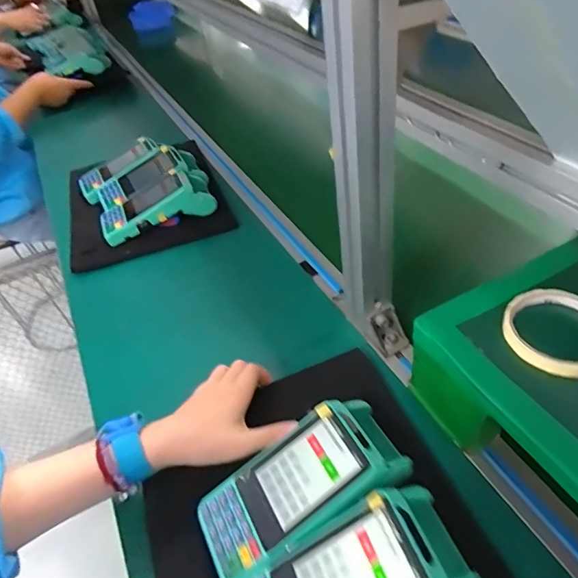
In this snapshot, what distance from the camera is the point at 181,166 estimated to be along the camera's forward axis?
74.6cm

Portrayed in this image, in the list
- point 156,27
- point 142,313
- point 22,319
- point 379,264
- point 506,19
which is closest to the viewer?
point 506,19

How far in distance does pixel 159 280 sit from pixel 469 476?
1.618 feet

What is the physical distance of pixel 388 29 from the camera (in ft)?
1.01

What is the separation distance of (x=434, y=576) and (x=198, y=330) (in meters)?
0.46

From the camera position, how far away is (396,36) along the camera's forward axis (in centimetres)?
31.4

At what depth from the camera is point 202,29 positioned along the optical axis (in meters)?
1.87

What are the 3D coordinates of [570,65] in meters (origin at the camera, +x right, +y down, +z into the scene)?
(0.231, -0.184, 0.343)

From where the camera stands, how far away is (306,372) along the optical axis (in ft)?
1.58

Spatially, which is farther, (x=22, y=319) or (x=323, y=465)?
(x=22, y=319)

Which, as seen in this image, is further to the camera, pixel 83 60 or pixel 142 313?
pixel 83 60

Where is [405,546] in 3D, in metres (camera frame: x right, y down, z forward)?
(0.081, 0.177, 0.301)

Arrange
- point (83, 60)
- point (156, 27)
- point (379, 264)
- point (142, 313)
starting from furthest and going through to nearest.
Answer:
point (156, 27), point (83, 60), point (142, 313), point (379, 264)

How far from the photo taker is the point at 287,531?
342 mm

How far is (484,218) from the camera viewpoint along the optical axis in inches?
26.62

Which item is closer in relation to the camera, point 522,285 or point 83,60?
point 522,285

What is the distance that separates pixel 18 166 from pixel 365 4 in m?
1.12

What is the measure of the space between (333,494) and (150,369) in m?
0.38

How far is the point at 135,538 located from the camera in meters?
0.39

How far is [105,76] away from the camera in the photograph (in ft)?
4.15

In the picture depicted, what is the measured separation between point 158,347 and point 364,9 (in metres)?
0.51

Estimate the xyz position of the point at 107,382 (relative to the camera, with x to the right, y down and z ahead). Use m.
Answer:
(-0.245, 0.127, 0.637)

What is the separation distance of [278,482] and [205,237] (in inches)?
17.14
